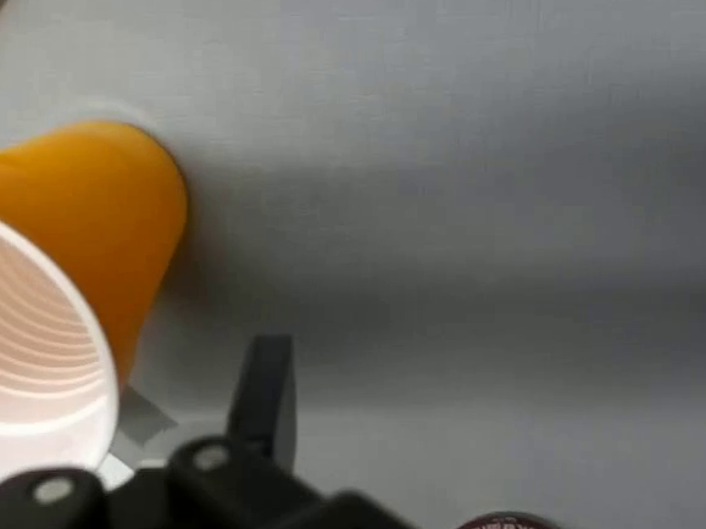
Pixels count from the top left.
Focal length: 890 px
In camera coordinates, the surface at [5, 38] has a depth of 11.9 in.
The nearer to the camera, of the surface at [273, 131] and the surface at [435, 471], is the surface at [273, 131].
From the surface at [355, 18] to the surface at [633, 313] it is 5.6 in.
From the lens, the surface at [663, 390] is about 13.0 in away.
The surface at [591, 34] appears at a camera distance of 11.1 in.
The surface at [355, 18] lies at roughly 11.3 in from the camera.
